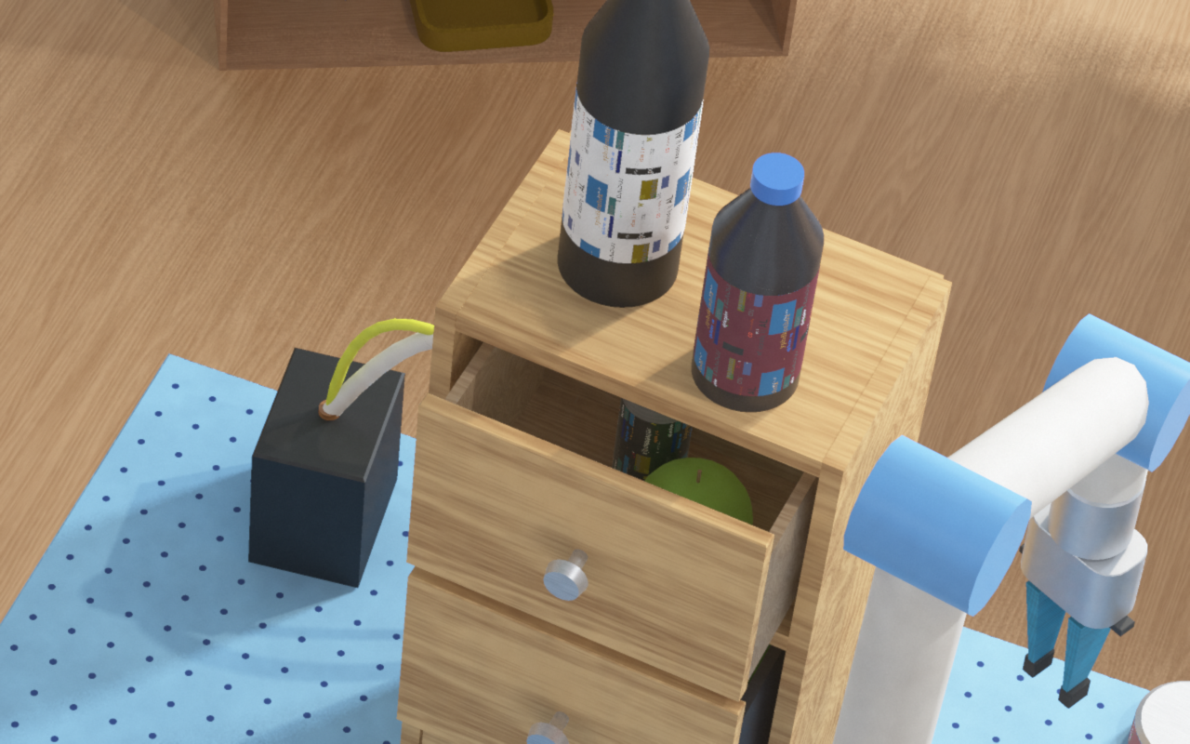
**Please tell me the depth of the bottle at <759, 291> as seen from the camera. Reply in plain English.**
Around 2.40 m.

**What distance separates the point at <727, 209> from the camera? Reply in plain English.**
That's 2.41 m.

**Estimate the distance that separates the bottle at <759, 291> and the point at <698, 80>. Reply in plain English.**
Best guess: 0.13 m.

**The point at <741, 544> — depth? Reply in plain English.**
The camera is 2.44 m from the point at <741, 544>.

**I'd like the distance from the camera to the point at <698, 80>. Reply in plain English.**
Around 2.41 m.

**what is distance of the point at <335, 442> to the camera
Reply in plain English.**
The camera is 2.96 m from the point at <335, 442>.

